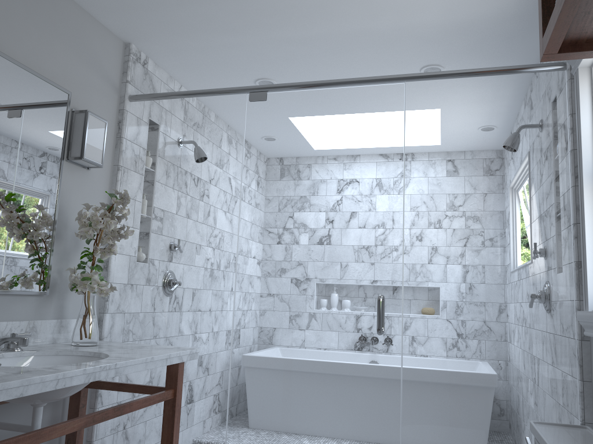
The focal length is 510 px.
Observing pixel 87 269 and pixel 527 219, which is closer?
pixel 87 269

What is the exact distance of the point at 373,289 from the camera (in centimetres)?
657

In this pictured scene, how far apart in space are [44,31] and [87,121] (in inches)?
17.1

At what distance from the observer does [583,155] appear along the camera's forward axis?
211 centimetres

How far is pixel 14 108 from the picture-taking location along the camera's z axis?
2161 mm

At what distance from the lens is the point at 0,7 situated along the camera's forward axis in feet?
6.97

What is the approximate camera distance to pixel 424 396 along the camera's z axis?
5164mm

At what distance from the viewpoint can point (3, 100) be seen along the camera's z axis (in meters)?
2.10

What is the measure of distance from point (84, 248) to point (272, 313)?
4.21 meters

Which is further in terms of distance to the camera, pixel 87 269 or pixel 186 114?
pixel 186 114

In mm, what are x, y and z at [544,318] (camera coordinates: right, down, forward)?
(2380, 927, 4937)

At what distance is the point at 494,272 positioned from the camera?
6.51 meters

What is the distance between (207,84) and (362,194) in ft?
13.5

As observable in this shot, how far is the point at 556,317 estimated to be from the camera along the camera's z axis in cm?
471

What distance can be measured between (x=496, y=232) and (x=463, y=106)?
1.73 meters

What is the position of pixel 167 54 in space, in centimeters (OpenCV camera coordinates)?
(-77, -101, 307)

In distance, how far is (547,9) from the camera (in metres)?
1.20

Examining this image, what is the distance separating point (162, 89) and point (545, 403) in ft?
13.7

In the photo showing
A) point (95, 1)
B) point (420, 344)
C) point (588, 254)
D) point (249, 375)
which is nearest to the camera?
point (588, 254)

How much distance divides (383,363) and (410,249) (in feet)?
5.14

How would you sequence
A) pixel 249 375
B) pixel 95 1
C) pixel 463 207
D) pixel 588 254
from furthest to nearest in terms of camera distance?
pixel 463 207
pixel 249 375
pixel 95 1
pixel 588 254

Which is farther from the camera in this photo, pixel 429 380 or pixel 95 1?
pixel 429 380

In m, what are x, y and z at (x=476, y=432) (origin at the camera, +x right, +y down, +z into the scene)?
(1.77, 2.08, 5.07)
